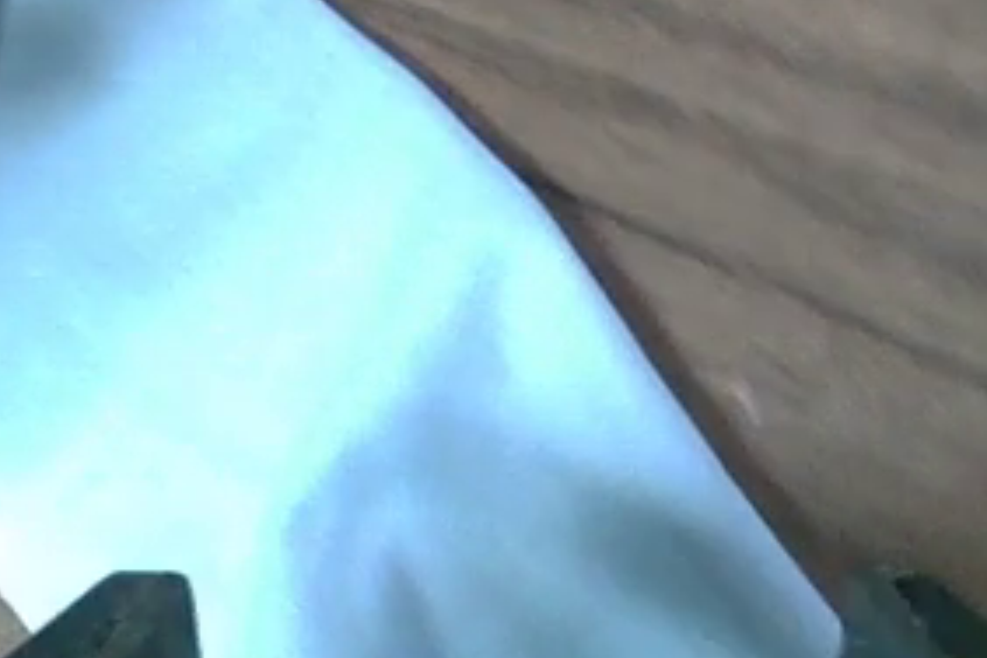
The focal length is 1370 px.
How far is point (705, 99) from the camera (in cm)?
13.8
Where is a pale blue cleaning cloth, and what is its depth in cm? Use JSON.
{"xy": [204, 306], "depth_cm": 14.7}
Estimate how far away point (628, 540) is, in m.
0.12
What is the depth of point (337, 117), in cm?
15.0
